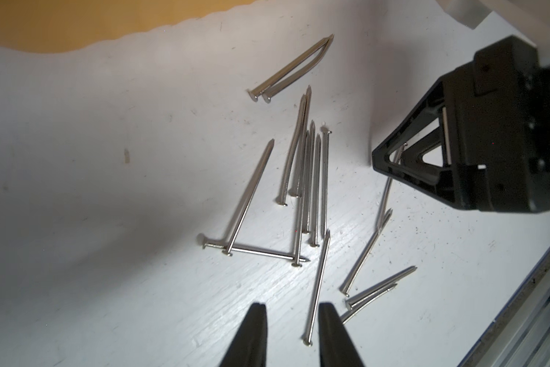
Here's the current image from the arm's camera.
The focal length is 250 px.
[request] how far left or right do the fingers have to go to be in line with the nail located at (x=327, y=236)
Use cm. A rough figure will do.
[reply] My estimate is 2 cm to the right.
[request] find the forward offset of the nail located at (x=327, y=236) from the fingertips along the gripper's pointing direction
Use cm. A rough figure will do.
[reply] About 8 cm along the axis.
